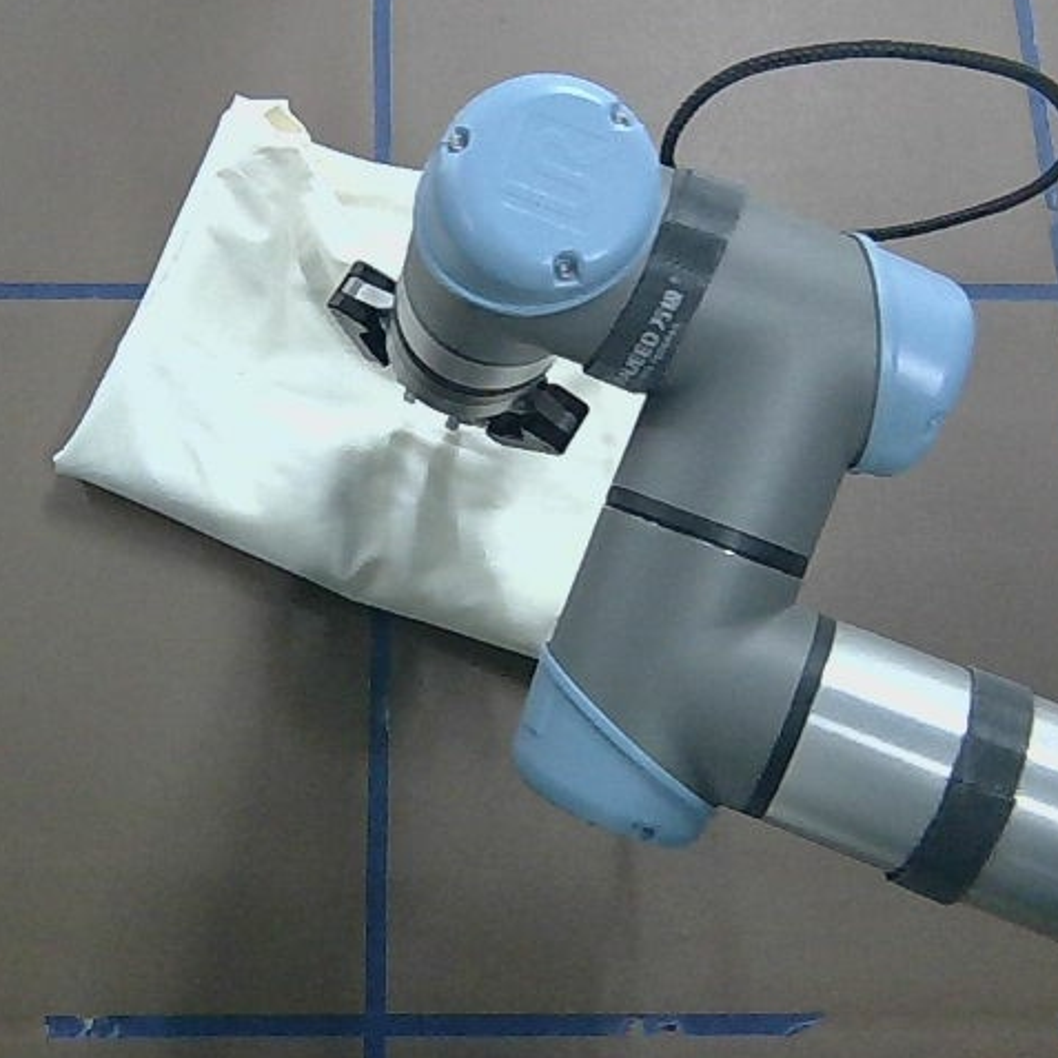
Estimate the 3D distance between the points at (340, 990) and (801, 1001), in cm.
22.7
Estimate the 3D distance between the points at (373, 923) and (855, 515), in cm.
34.1
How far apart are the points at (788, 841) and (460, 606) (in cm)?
20.5
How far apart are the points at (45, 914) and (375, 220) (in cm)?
41.8
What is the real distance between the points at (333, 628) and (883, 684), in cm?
37.3
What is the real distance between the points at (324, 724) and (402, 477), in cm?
13.6
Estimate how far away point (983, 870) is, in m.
0.506
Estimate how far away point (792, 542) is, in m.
0.514
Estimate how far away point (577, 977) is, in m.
0.765
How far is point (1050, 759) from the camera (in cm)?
49.8
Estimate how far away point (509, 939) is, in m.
0.771
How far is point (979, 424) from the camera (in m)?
0.872
